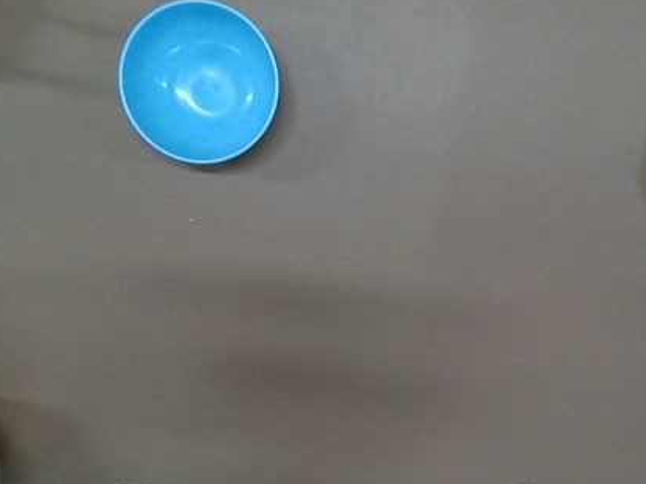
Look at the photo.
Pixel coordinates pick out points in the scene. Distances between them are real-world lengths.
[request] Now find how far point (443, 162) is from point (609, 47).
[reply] approximately 189 millimeters
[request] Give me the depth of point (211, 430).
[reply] approximately 626 millimeters
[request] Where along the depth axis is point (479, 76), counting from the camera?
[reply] approximately 565 millimeters
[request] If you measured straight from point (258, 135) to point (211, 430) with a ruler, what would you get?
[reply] approximately 309 millimeters
